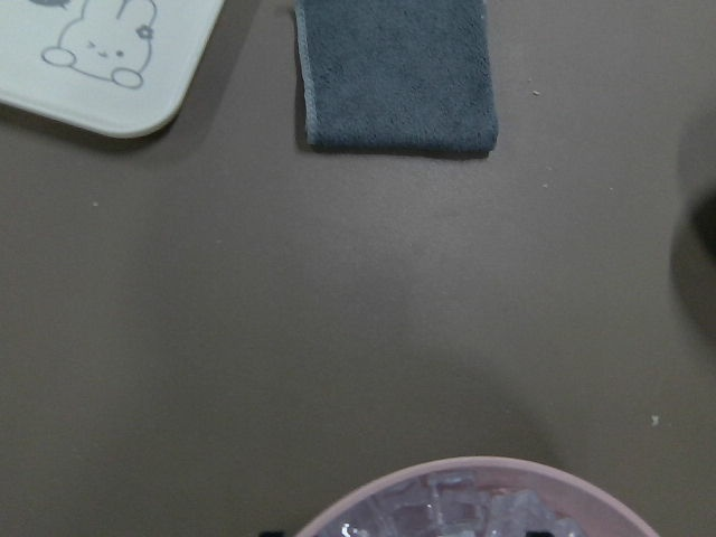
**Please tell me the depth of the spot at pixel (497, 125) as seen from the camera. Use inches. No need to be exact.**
13 inches

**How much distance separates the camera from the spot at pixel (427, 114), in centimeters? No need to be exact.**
32 centimeters

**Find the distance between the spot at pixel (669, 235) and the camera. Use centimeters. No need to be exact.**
34 centimeters

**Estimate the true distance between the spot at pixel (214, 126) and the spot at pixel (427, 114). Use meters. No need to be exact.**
0.13 meters

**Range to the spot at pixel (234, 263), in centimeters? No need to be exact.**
30 centimeters

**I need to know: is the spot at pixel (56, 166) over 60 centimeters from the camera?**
no

